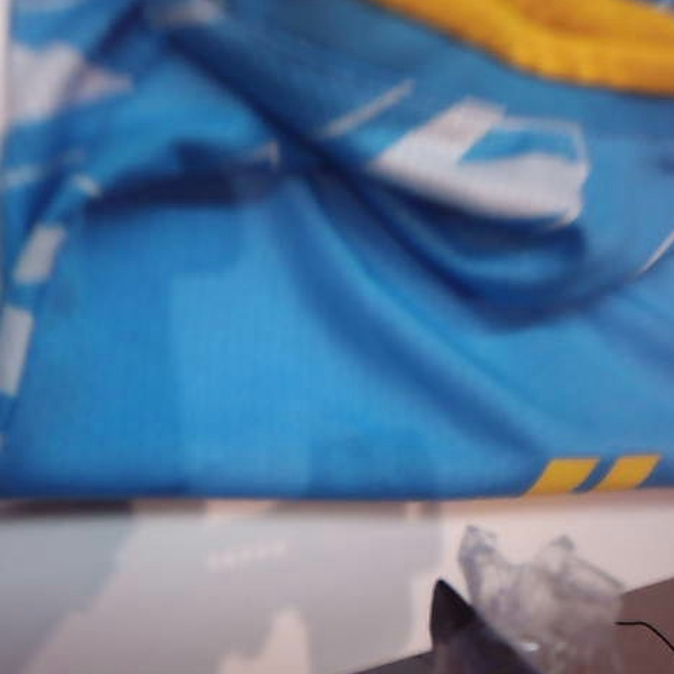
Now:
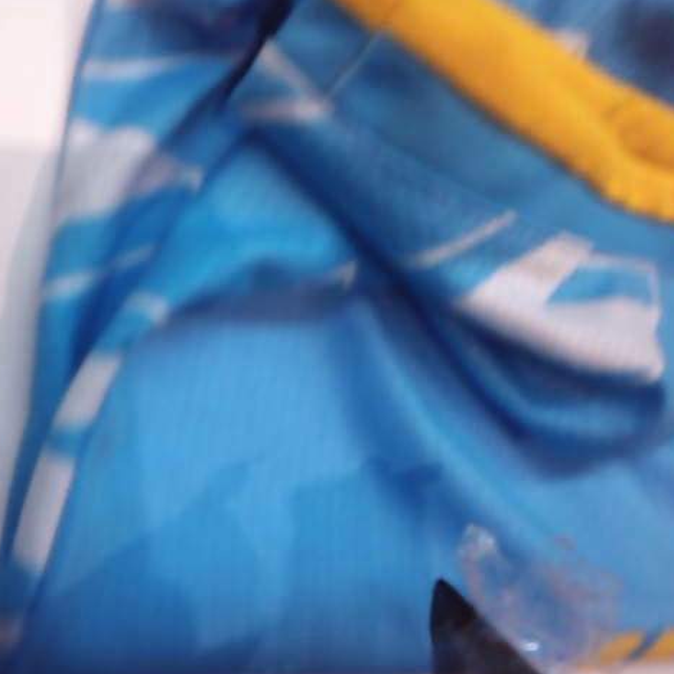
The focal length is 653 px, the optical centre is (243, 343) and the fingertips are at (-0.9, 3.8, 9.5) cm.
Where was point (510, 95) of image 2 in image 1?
out of view
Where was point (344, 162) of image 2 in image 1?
[244, 52]
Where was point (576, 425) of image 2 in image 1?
[508, 273]
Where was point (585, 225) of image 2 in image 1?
[494, 92]
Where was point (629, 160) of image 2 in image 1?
[533, 30]
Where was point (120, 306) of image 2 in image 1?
[60, 187]
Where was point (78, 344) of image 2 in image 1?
[28, 222]
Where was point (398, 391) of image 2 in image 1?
[338, 258]
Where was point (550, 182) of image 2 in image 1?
[446, 53]
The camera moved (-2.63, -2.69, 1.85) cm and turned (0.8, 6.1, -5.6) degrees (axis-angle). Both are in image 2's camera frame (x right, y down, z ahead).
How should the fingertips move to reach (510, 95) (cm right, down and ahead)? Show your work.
Same point in image 1: out of view, so can't triangulate
Estimated depth ~ 11.3 cm
Right of the camera = (x - centre x) * depth / focal length = (510 - 243) * 11.3 / 653 = 4.6 cm
Down from the camera = (y - centre y) * depth / focal length = (95 - 343) * 11.3 / 653 = -4.3 cm
From the fingertips = (right, down, depth) - fingertips = (4.6, -4.3, 11.3) - (-0.9, 3.8, 9.5) = (5.5, -8.1, 1.8) cm
Would the fingertips close on that exact spot? no
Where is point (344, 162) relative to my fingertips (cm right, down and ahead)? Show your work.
Same point in image 1: (244, 52)
Lens distortion: small
Without the rotation = (244, 52) rotated by (-0.8, -6.1, 5.6) degrees = (203, 60)
Shift in x = 203 - 344 = -141 px
Pixels from centre = 203 - 243 = -40 px
Depth = (focal length * move right - pixels from centre * move ahead) / shift = (653 * (-2.63) - (-40) * 1.85) / (-141) = (-1717.39 - (-74)) / (-141) = -1643.39 / (-141) = 11.7 cm
Right of the camera = (x - centre x) * depth / focal length = (344 - 243) * 11.7 / 653 = 1.8 cm
Down from the camera = (y - centre y) * depth / focal length = (162 - 343) * 11.7 / 653 = -3.2 cm
From the fingertips = (right, down, depth) - fingertips = (1.8, -3.2, 11.7) - (-0.9, 3.8, 9.5) = (2.7, -7.0, 2.2) cm
Would the fingertips close on that exact spot? no
